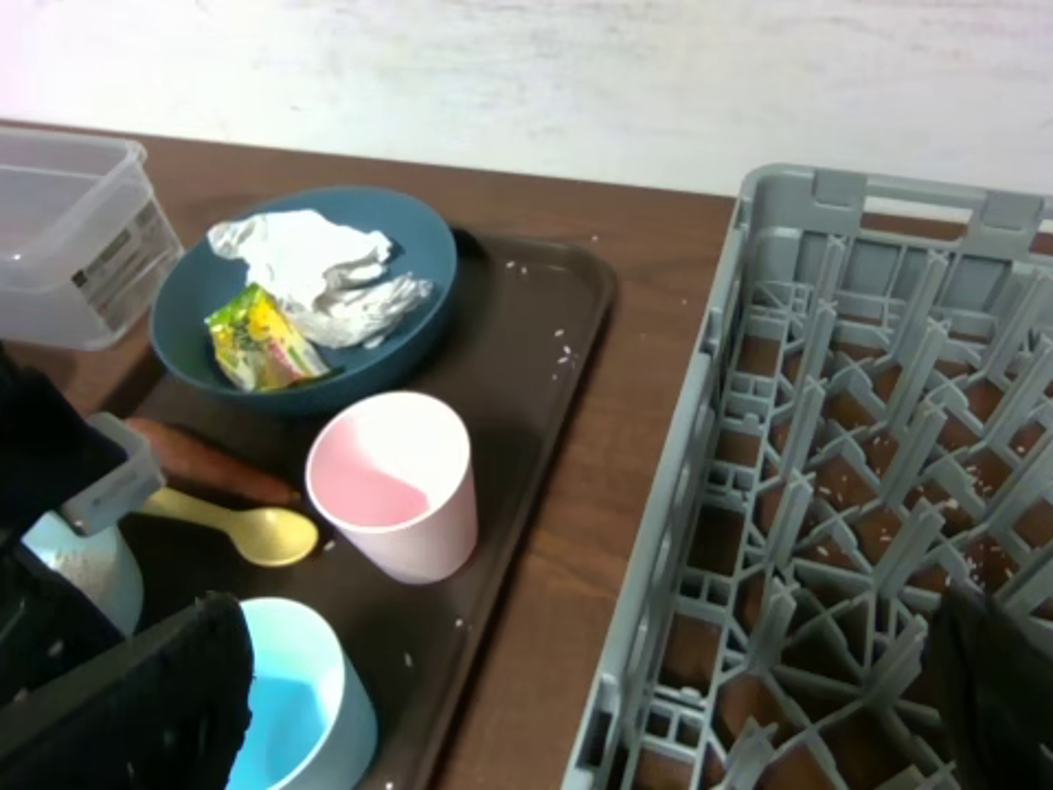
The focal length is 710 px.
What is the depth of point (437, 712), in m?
0.338
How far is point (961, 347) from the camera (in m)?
0.435
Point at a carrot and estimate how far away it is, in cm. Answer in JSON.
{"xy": [194, 461], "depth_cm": 41.5}
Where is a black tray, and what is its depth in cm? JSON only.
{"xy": [501, 371], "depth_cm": 46.9}
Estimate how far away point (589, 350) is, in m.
0.460
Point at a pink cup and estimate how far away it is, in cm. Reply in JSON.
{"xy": [389, 457], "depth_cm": 36.7}
